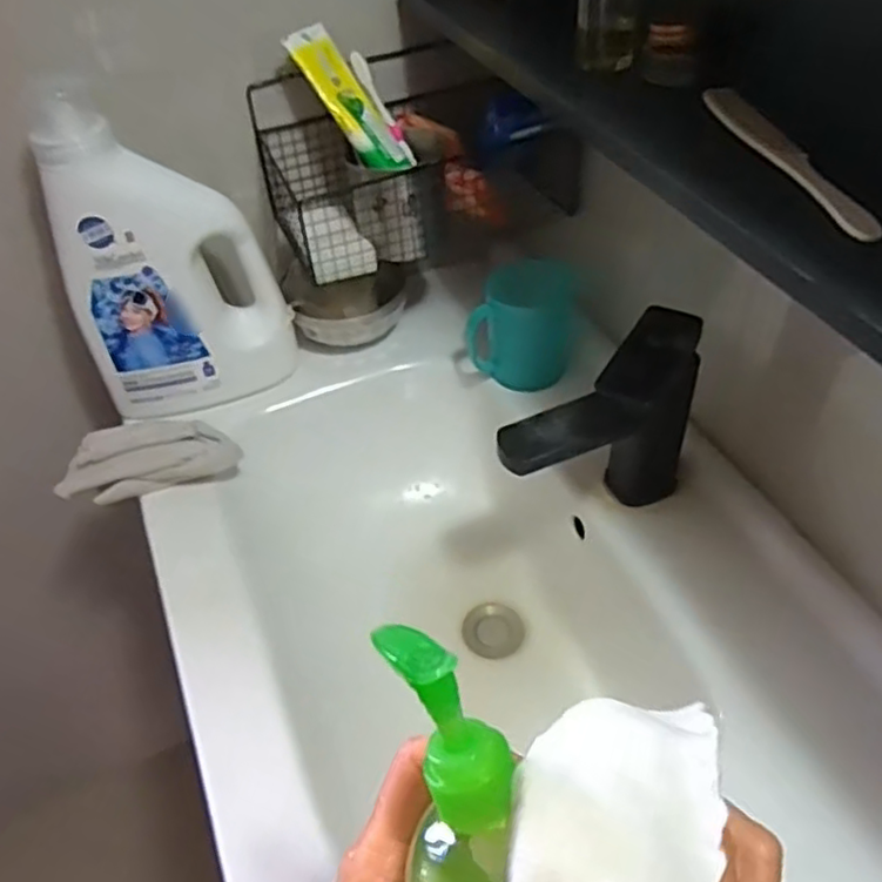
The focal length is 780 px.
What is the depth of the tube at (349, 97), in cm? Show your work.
Opposite edges: (300, 30), (397, 170)
Actual span ≈ 15.4 cm
Span in the image = √((397 − 300)² + (170 − 30)²) = 170 px
Distance = focal length × actual span ÷ span in the image = 780 × 15.4 ÷ 170 = 70.7 cm
